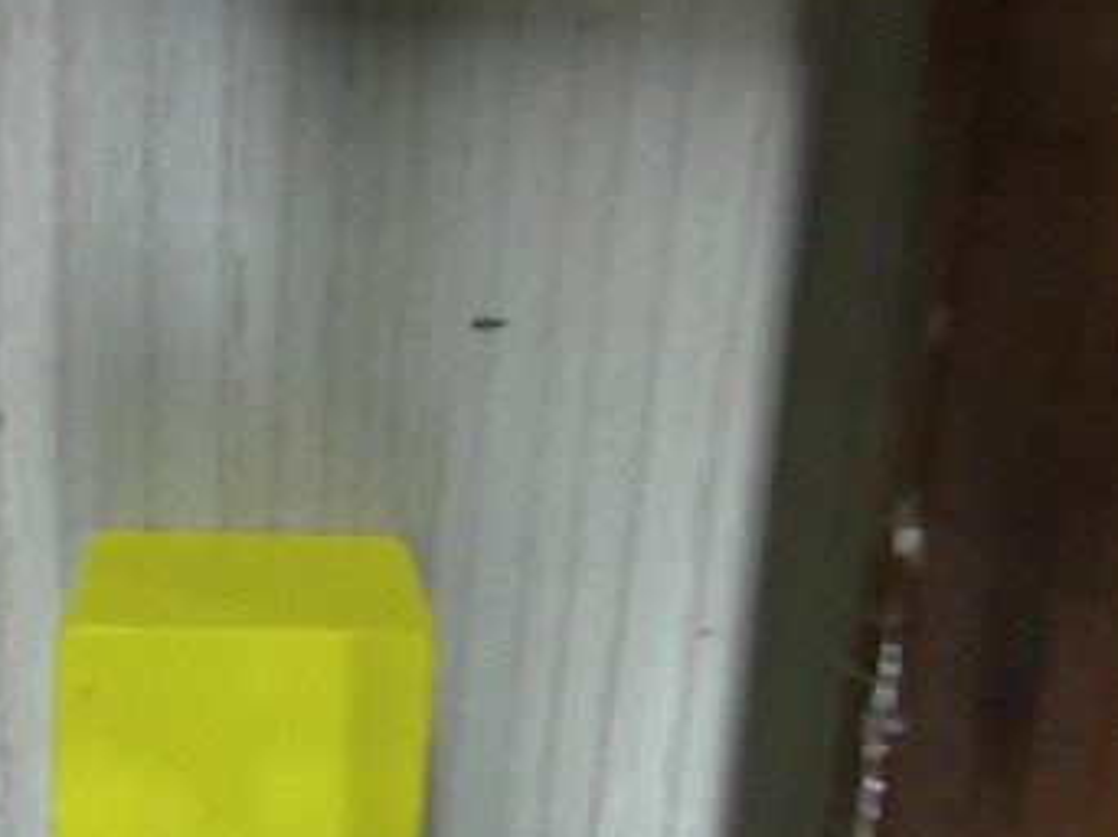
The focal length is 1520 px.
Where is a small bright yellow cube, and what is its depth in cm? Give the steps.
Pixel: (240, 675)
Edges: (57, 753), (423, 753)
Size in the image = 423 − 57 = 366 px
True size ≈ 4.7 cm
Distance from the camera = focal length × true size ÷ size in the image = 1520 × 4.7 ÷ 366 = 19.5 cm
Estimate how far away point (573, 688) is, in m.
0.254
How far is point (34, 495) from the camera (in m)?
0.231
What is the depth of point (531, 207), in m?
0.233
